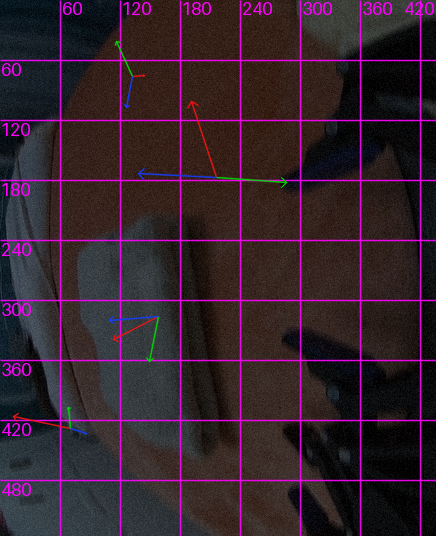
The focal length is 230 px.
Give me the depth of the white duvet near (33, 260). 81.7cm
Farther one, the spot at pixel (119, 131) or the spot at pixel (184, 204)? The spot at pixel (119, 131)
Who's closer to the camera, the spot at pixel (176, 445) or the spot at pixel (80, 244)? The spot at pixel (176, 445)
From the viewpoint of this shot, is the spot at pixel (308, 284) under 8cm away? No
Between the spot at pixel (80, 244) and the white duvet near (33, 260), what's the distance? 57.6cm
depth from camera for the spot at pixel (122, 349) 24.6cm
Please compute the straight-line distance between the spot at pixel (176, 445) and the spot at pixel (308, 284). 22.5cm
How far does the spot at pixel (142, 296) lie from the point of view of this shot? 22.5cm
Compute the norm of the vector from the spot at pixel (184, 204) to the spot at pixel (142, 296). 10.5cm
